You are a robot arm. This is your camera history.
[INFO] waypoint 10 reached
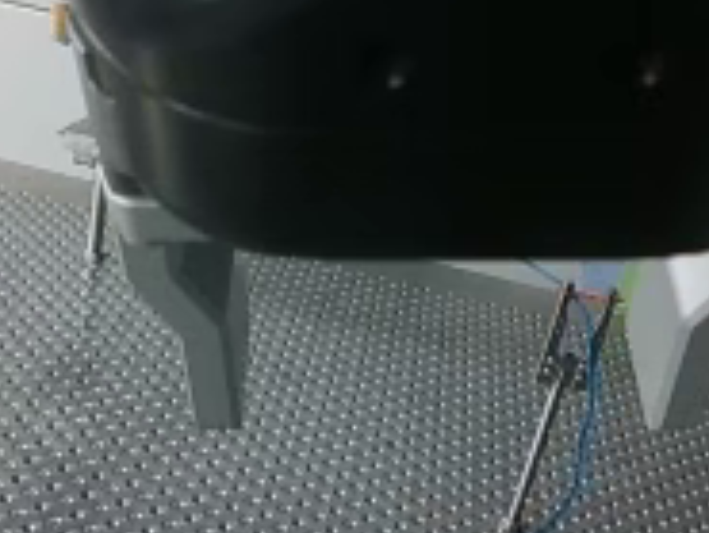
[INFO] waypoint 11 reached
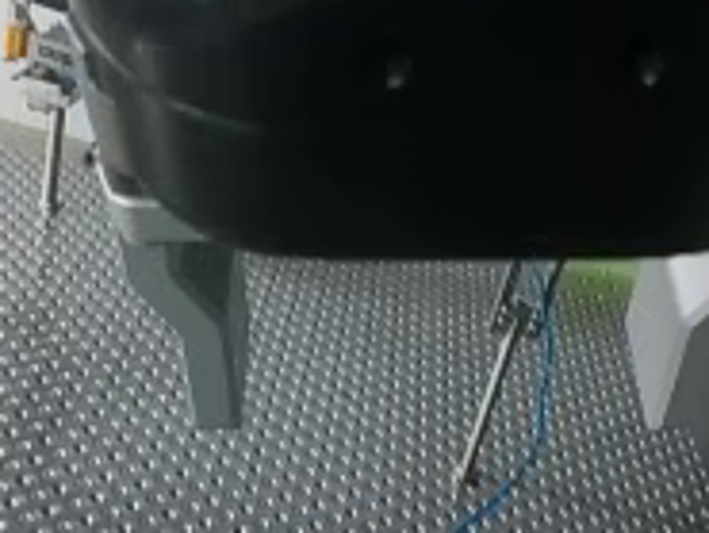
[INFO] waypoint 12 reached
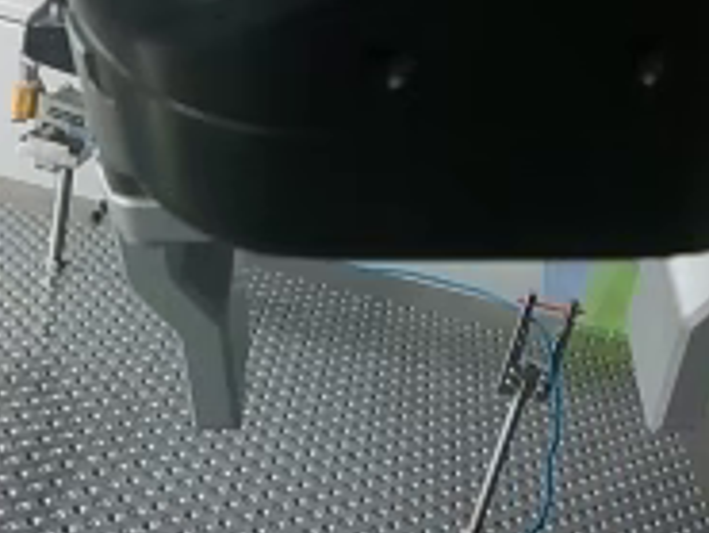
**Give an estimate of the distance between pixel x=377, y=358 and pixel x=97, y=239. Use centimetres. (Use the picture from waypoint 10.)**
~24 cm

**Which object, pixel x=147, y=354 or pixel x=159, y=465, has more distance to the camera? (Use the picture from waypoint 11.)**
That's pixel x=147, y=354.

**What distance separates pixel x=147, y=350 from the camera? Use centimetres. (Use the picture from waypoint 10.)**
Roughly 81 cm.

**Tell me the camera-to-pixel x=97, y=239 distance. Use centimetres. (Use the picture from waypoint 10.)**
Depth: 93 cm.

